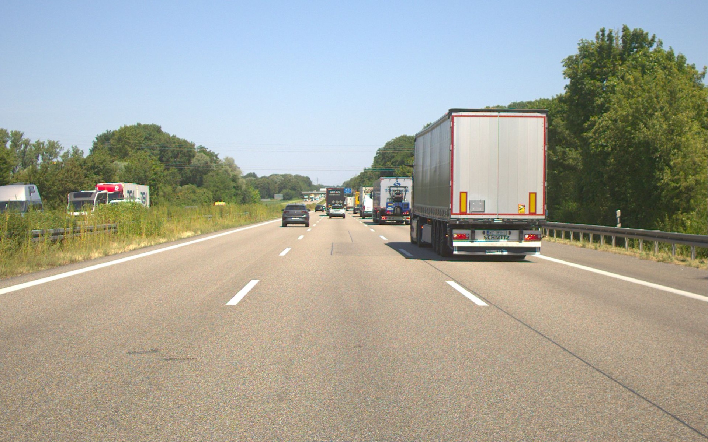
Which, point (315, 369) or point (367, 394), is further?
point (315, 369)

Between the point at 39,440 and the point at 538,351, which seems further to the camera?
the point at 538,351

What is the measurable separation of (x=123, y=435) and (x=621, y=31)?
55.8 m

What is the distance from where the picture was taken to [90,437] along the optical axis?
8.11m

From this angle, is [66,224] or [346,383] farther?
[66,224]

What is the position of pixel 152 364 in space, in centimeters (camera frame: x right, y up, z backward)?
(-185, -137, -1174)

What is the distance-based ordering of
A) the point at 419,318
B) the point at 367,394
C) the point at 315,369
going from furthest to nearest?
the point at 419,318 → the point at 315,369 → the point at 367,394

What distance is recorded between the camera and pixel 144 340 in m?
13.8

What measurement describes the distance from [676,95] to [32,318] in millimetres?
37542

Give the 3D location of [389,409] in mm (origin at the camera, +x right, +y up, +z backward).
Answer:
(281, -1407, -9278)

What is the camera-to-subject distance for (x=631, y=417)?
9.07 metres

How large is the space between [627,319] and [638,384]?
20.5 ft

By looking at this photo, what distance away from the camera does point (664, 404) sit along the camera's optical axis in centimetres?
962

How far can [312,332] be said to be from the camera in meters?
14.8

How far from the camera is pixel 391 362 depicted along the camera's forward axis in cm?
1209

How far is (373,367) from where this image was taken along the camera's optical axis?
1169 centimetres

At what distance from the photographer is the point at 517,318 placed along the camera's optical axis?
16777 mm

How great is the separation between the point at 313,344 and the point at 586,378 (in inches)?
140

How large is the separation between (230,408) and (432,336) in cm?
539

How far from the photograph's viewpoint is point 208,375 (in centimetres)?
1124

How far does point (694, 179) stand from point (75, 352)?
37912 mm

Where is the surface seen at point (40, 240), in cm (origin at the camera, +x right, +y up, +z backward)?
(-742, -58, -3015)

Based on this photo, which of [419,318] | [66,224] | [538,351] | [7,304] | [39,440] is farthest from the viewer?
[66,224]
